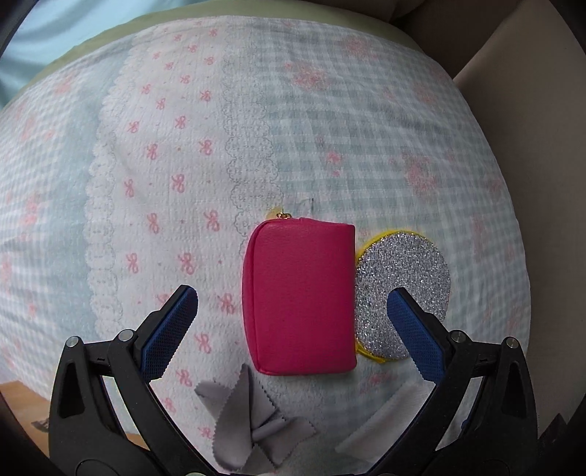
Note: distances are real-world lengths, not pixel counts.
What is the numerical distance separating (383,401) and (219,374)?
14.8 cm

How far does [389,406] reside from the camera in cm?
14.5

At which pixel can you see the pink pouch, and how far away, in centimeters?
[299,295], 12.3 centimeters

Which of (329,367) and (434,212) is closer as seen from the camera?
(329,367)

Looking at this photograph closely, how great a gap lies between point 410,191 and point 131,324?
27.3 cm

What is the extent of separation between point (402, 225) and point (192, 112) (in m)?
0.218

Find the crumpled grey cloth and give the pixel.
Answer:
(252, 428)

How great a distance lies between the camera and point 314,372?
11.5 cm

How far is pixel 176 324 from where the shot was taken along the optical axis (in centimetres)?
8.5

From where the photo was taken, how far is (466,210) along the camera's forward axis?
8.19 inches

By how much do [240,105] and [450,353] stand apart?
0.228 metres

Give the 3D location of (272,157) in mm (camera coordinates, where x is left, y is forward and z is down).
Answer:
(17, 179, -54)

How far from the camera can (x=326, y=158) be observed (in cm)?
18.8

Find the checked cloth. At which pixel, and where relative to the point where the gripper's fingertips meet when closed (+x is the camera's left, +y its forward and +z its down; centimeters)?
(366,127), offset (-7.3, 7.3, -13.1)

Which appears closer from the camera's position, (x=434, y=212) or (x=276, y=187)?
(x=276, y=187)

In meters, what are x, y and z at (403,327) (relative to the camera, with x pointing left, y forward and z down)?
(-0.053, 0.090, 0.049)

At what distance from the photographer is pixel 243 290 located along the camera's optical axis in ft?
0.437

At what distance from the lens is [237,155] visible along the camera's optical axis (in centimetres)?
17.4

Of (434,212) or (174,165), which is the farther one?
(434,212)

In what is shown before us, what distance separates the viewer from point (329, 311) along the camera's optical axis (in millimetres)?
122
